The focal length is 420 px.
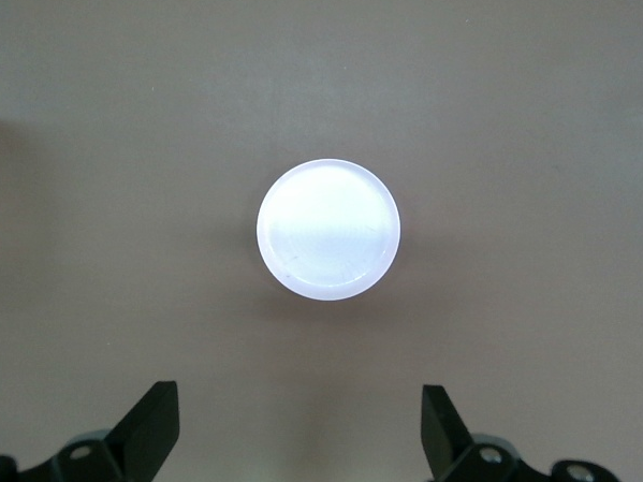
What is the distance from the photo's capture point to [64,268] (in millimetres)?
561

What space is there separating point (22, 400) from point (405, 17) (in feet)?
2.407

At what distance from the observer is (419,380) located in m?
0.587

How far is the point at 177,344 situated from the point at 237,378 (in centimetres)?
9.7

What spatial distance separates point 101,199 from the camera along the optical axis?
1.786ft

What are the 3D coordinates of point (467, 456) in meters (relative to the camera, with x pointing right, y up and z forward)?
(0.037, -0.055, 0.104)

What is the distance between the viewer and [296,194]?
53.5 cm

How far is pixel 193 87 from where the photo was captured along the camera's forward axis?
52.0 cm

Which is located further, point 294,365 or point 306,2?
point 294,365

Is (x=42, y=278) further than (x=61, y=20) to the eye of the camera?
Yes

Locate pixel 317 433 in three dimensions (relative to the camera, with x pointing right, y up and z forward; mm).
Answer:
(-6, -280, 602)

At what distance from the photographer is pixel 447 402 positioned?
0.132 meters

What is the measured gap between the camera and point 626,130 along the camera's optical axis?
526 mm

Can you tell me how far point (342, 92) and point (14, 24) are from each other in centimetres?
40.4

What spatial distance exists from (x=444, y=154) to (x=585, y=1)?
0.248m

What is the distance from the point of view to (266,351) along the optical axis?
581mm

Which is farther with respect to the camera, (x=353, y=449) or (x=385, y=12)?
(x=353, y=449)
